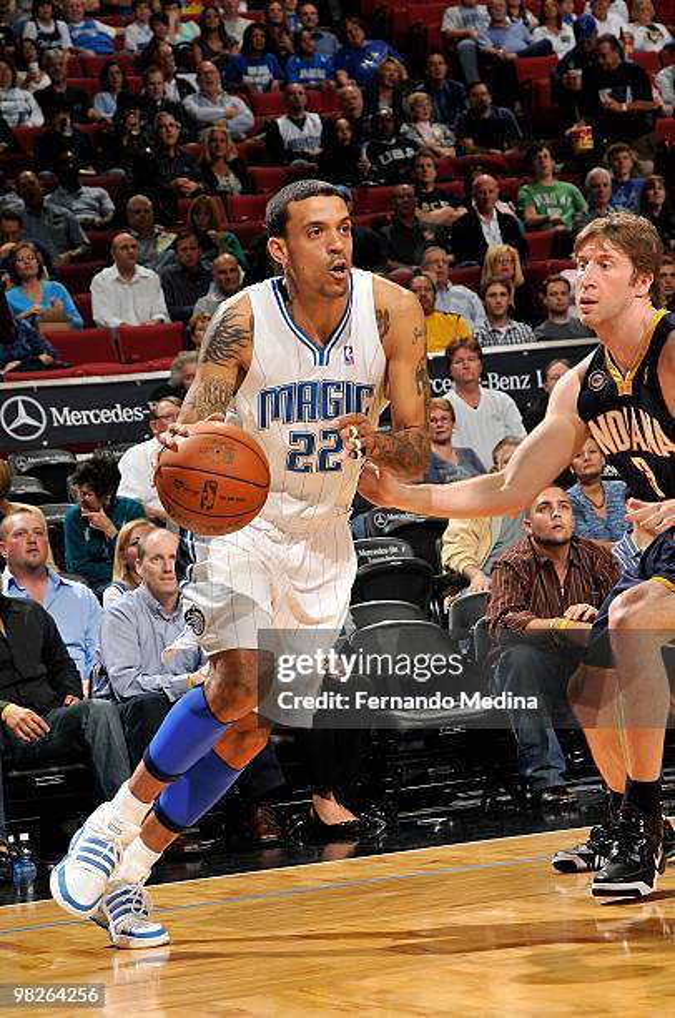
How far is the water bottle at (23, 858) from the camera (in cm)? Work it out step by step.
Edges: (22, 832), (24, 885)
Physical span: about 20.6 cm
Span in pixels = sqrt((24 - 22)^2 + (885 - 832)^2) = 53 px
Focal length: about 1650 px
Depth = focal length * physical span / span in pixels = 1650 * 20.6 / 53 = 641.3 cm
